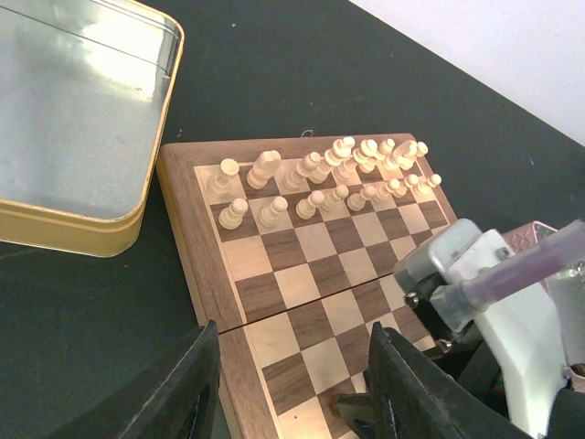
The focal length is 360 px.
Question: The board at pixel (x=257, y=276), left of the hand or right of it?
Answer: Left

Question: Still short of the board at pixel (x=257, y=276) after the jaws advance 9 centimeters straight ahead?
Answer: Yep

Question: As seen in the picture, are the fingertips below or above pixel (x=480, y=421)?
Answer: Above

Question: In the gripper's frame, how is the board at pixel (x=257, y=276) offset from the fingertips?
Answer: 2.8 centimeters left; 7.3 centimeters down; 13.9 centimeters forward

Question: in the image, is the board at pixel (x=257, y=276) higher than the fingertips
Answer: Yep

